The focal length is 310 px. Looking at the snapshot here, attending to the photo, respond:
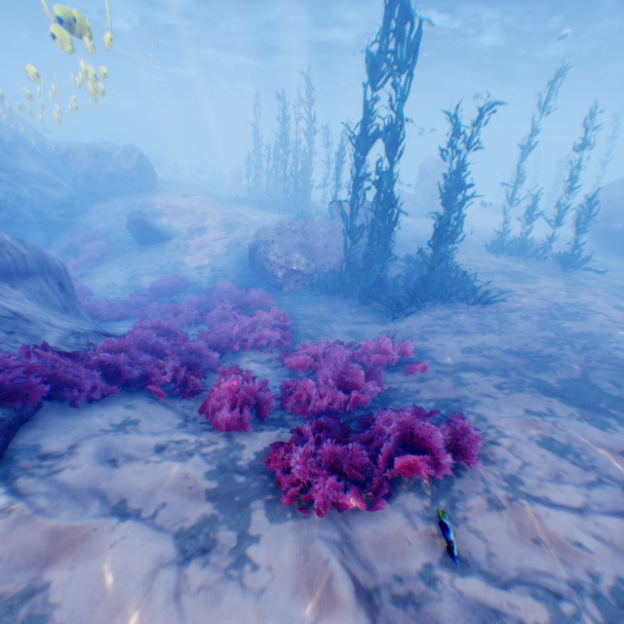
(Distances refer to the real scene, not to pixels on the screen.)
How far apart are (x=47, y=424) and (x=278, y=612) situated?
303cm

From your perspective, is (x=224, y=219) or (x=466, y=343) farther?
(x=224, y=219)

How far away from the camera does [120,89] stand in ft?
161

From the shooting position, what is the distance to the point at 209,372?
625 centimetres

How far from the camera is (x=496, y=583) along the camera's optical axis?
95.4 inches

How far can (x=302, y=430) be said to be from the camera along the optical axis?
345 cm

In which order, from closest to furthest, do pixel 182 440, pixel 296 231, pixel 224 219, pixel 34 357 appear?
1. pixel 182 440
2. pixel 34 357
3. pixel 296 231
4. pixel 224 219

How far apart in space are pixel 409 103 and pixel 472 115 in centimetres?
1226

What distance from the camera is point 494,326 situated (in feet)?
26.6

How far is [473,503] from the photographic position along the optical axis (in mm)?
3076

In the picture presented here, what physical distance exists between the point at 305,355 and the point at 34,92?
82.1 m

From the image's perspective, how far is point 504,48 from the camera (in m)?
24.5

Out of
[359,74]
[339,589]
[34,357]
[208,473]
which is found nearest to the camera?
[339,589]

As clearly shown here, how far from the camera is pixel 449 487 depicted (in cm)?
325

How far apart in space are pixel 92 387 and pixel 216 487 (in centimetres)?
216

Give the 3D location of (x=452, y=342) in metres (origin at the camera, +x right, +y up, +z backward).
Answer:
(3.36, -0.73, -7.45)

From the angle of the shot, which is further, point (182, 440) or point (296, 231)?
point (296, 231)

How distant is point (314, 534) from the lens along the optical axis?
105 inches

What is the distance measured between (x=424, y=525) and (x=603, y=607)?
50.4 inches

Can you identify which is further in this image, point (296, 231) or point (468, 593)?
point (296, 231)

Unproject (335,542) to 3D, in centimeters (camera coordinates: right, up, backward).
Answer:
(20, -194, -262)

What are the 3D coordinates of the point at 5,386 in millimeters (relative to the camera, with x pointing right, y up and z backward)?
(-3169, -771, -3225)

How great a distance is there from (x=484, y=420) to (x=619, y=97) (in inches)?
1978
